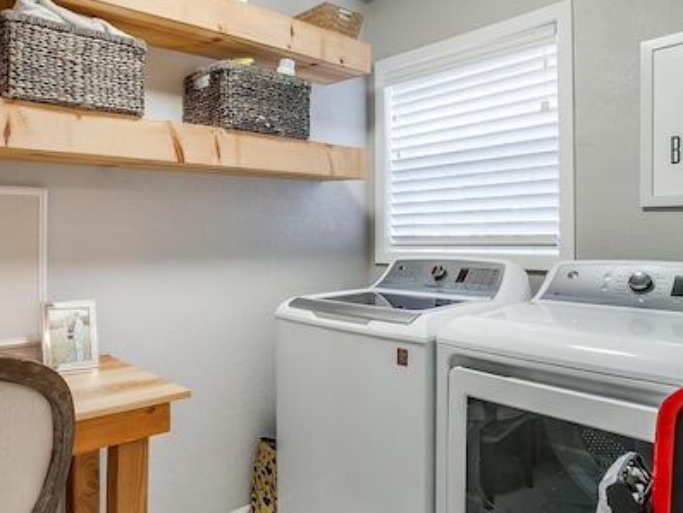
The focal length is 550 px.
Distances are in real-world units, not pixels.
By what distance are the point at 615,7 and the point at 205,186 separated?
1669mm

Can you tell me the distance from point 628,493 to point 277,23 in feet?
5.97

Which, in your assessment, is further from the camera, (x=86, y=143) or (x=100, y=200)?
(x=100, y=200)

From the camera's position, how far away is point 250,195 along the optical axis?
7.95 ft

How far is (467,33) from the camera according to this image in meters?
2.51

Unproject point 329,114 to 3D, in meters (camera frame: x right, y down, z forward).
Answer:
(-0.07, -0.71, 2.77)

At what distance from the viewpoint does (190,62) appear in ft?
7.21

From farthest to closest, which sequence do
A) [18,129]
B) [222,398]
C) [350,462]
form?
[222,398], [350,462], [18,129]

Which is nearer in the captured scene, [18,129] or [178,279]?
[18,129]

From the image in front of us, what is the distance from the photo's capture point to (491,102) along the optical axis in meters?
2.51

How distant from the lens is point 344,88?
284cm

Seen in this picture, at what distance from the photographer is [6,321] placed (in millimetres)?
1717

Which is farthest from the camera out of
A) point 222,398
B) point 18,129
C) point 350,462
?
point 222,398

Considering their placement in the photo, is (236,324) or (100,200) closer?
(100,200)

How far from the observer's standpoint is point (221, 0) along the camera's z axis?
1877 mm

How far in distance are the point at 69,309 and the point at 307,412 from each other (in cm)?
91

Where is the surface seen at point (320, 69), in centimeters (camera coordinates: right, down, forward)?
(-10, -81, 239)

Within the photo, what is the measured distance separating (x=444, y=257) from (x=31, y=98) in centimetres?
166

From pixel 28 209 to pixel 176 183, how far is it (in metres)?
0.58

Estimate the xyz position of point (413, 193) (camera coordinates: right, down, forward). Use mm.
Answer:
(347, -313, 2808)

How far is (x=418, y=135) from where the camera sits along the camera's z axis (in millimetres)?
2779

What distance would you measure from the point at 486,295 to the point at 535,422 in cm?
67

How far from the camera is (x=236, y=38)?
1.94 m
